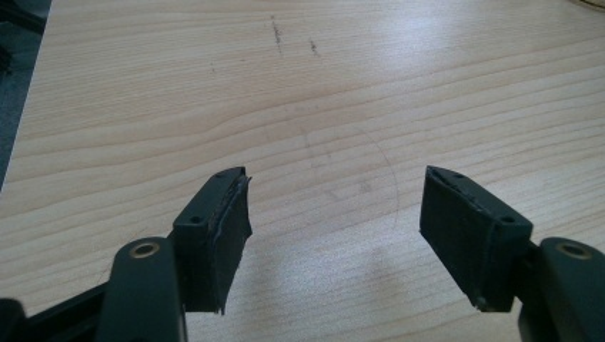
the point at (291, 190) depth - 0.148 m
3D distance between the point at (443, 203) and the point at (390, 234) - 0.051 m
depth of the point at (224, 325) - 0.119 m
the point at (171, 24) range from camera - 0.211 m
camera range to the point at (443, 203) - 0.089 m
